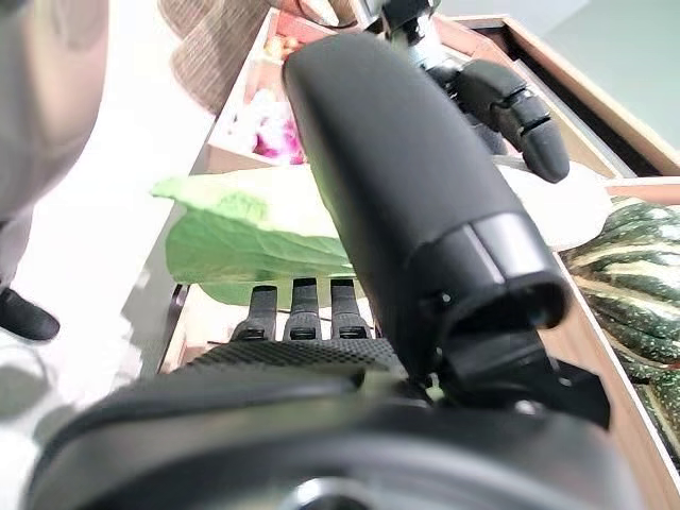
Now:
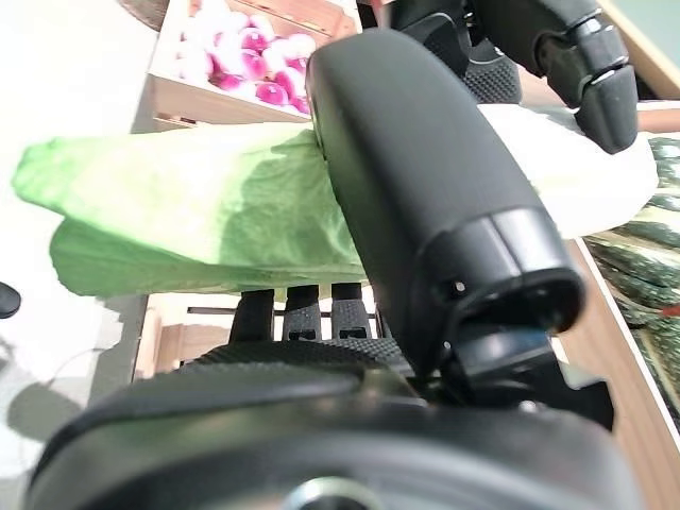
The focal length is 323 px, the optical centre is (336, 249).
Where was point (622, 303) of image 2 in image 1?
[623, 355]
